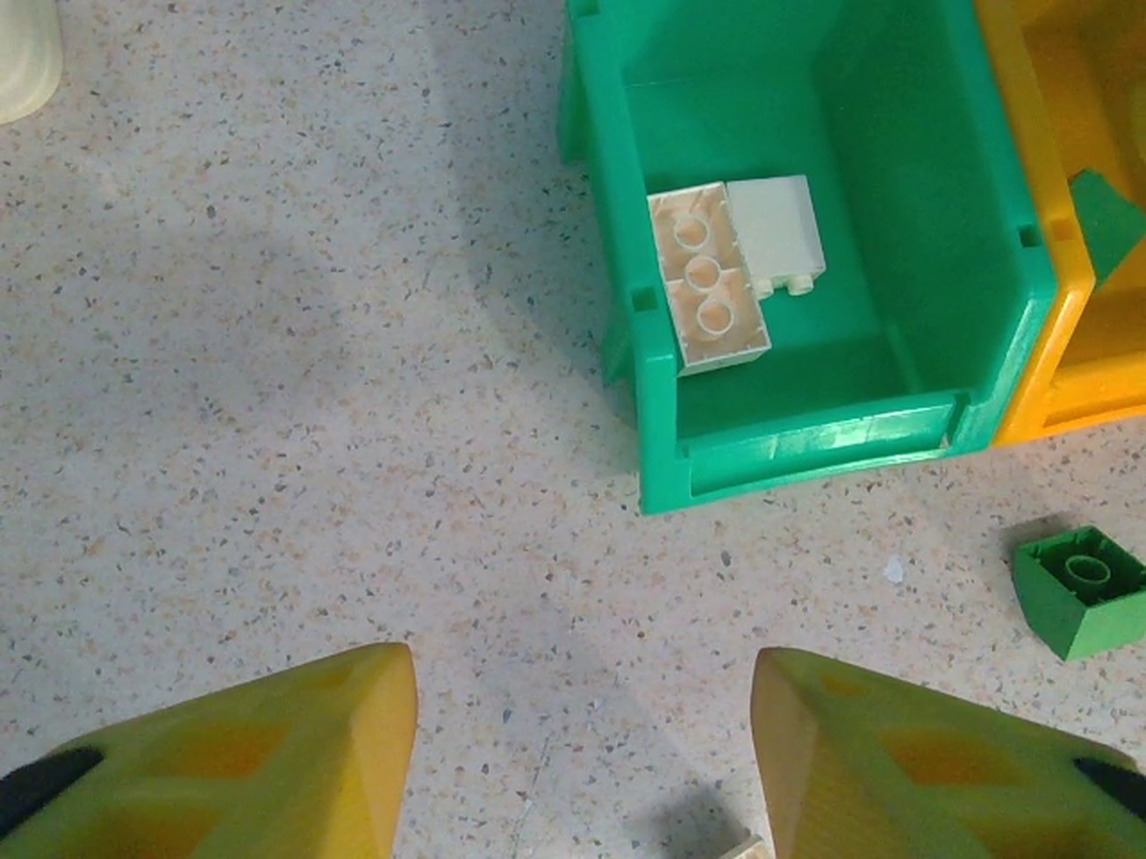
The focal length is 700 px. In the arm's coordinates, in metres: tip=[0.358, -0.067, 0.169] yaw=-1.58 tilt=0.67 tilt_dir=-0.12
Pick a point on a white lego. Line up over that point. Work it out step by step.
White lego: pixel (774, 215)
Spot straight below the gripper: (546, 612)
Offset right in the image ≈ 0.082 m
Offset up in the image ≈ 0.142 m
Image right, in the arm's axes = (cos(yaw), sin(yaw)) = (cos(-1.58), sin(-1.58)) = (-0.009, -1.000)
Image up, in the arm's axes = (-sin(yaw), cos(yaw)) = (1.000, -0.009)
Move = offset right × image right + offset up × image up = 0.082 × (-0.009, -1.000) + 0.142 × (1.000, -0.009) = (0.141, -0.083) m
New position = tip + move = (0.358, -0.067) + (0.141, -0.083) = (0.499, -0.150) m
Distance to move = √(0.141² + (-0.083)²) = 0.164 m
Lined up already (within 0.02 m)? 0.164 ≥ 0.02, so no
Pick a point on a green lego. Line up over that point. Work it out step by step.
Green lego: pixel (1080, 586)
Spot straight below the gripper: (546, 612)
Offset right in the image ≈ 0.183 m
Offset up in the image ≈ 0.009 m
Image right, in the arm's axes = (cos(yaw), sin(yaw)) = (cos(-1.58), sin(-1.58)) = (-0.009, -1.000)
Image up, in the arm's axes = (-sin(yaw), cos(yaw)) = (1.000, -0.009)
Move = offset right × image right + offset up × image up = 0.183 × (-0.009, -1.000) + 0.009 × (1.000, -0.009) = (0.007, -0.183) m
New position = tip + move = (0.358, -0.067) + (0.007, -0.183) = (0.365, -0.250) m
Distance to move = √(0.007² + (-0.183)²) = 0.183 m
Lined up already (within 0.02 m)? 0.183 ≥ 0.02, so no
